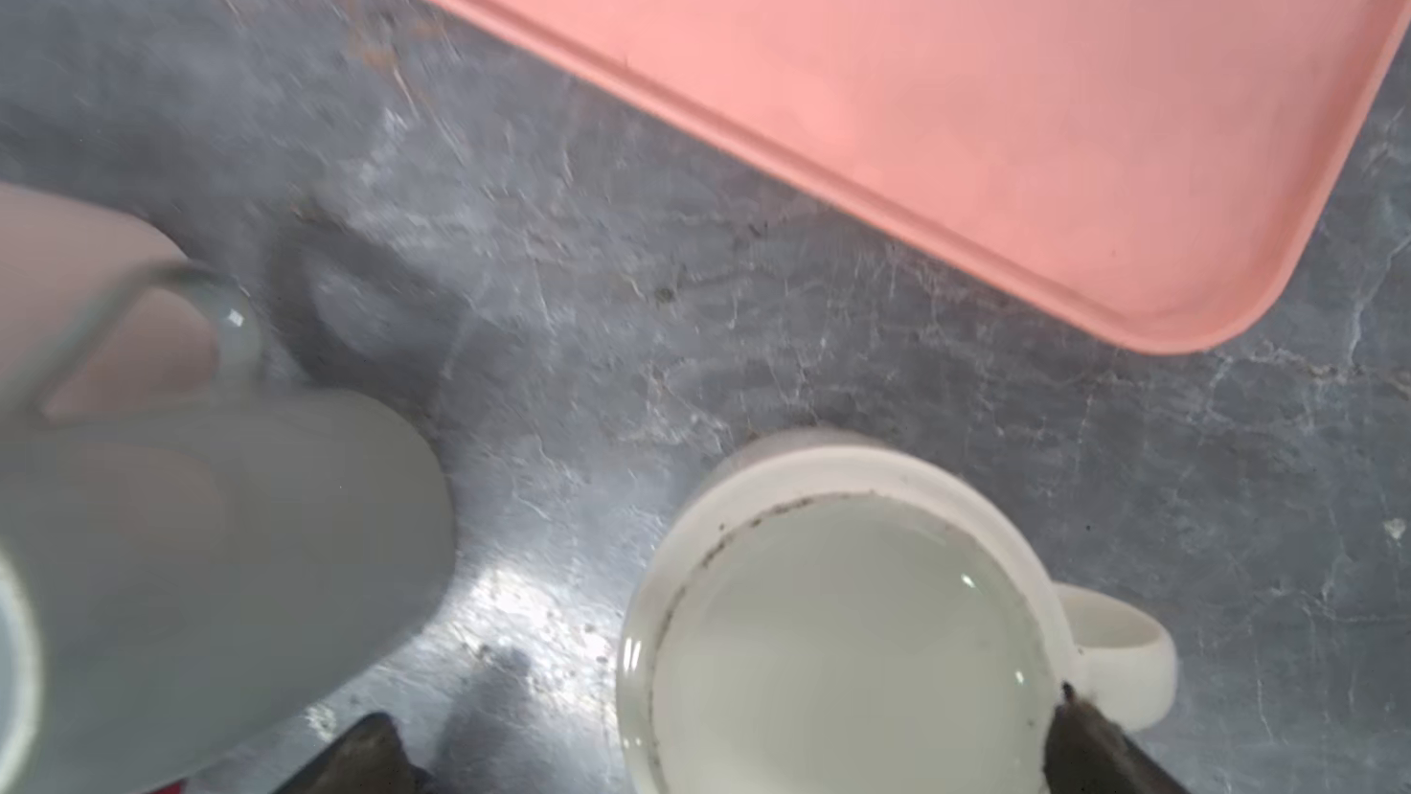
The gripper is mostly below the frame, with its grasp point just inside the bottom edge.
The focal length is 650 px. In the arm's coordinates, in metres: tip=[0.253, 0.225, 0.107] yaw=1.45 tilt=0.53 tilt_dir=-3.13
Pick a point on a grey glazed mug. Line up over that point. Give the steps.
Grey glazed mug: at (83, 597)
Where the gripper would land: (744, 583)
Offset right in the image ≈ -0.100 m
Offset up in the image ≈ 0.020 m, after correcting for the viewing angle (in raw pixels, the point is below the landing spot)
Image right, in the arm's axes = (cos(yaw), sin(yaw)) = (cos(1.45), sin(1.45)) = (0.121, 0.993)
Image up, in the arm's axes = (-sin(yaw), cos(yaw)) = (-0.993, 0.121)
Move = offset right * image right + offset up * image up = -0.100 * (0.121, 0.993) + 0.020 * (-0.993, 0.121) = (-0.032, -0.097) m
New position = tip + move = (0.253, 0.225) + (-0.032, -0.097) = (0.221, 0.128) m
Length of the move = sqrt((-0.032)^2 + (-0.097)^2) = 0.102 m
Lined up already (within 0.02 m)? 0.102 >= 0.02, so no
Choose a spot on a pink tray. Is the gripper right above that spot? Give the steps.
Pink tray: at (1055, 46)
Where the gripper would land: (744, 583)
Offset right in the image ≈ 0.090 m
Offset up in the image ≈ 0.146 m
Image right, in the arm's axes = (cos(yaw), sin(yaw)) = (cos(1.45), sin(1.45)) = (0.121, 0.993)
Image up, in the arm's axes = (-sin(yaw), cos(yaw)) = (-0.993, 0.121)
Move = offset right * image right + offset up * image up = 0.090 * (0.121, 0.993) + 0.146 * (-0.993, 0.121) = (-0.134, 0.107) m
New position = tip + move = (0.253, 0.225) + (-0.134, 0.107) = (0.119, 0.332) m
Length of the move = sqrt((-0.134)^2 + 0.107^2) = 0.171 m
Lined up (within 0.02 m)? 0.171 >= 0.02, so no
